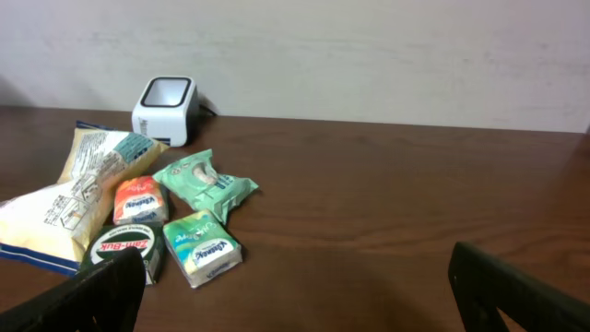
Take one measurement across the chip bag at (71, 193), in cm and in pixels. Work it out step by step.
True size ~ 18.6 cm
Opposite edges: (22, 260), (117, 131)
Size in pixels = sqrt((117 - 22)**2 + (260 - 131)**2) = 160 px
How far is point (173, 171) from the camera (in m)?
0.37
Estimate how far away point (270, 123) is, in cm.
58.9
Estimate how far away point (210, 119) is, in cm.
60.2
